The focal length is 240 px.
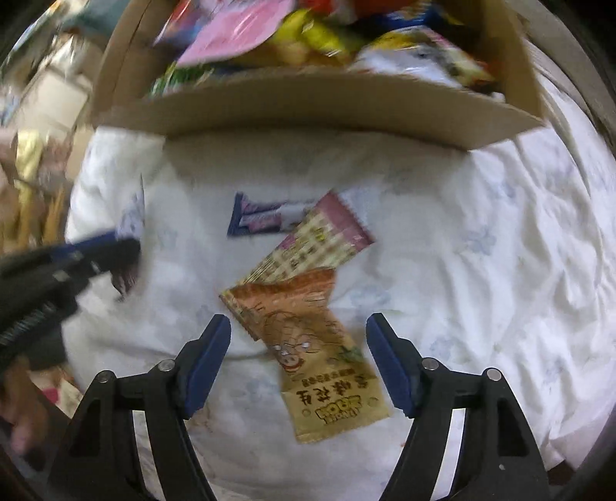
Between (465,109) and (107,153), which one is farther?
(107,153)

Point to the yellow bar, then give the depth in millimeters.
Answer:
(308,247), 128 millimeters

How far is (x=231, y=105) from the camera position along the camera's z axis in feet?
0.35

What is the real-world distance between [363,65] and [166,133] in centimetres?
16.2

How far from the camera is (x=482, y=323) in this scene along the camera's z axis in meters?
0.11

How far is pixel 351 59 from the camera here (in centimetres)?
9.7

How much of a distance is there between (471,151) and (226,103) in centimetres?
17.1

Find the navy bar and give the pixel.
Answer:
[261,218]

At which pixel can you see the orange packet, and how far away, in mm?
(308,347), 122 mm

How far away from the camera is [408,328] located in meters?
0.12

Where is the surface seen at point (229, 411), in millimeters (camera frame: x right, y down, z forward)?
(-48, 108, 135)

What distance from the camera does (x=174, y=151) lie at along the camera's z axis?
17.9 cm

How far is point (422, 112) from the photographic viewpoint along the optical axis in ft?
0.29

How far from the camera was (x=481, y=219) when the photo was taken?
123mm

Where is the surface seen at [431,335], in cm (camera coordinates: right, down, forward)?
(7.7, 4.6, 11.8)

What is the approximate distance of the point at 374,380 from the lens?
0.386 feet

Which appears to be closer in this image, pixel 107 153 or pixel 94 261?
pixel 94 261

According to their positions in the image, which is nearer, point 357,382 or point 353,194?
point 357,382

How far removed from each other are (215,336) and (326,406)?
79 millimetres

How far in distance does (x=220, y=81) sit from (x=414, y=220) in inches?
5.11
